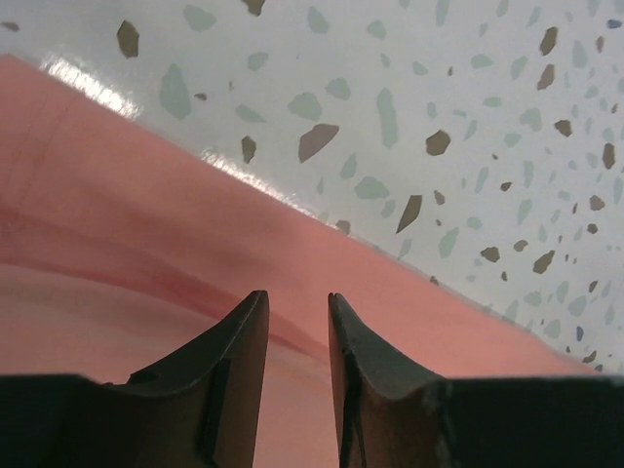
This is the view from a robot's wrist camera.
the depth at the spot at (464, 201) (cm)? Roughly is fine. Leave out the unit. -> 25
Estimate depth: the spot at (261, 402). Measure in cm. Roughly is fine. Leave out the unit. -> 21
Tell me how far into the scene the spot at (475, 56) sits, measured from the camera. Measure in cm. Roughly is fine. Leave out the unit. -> 23
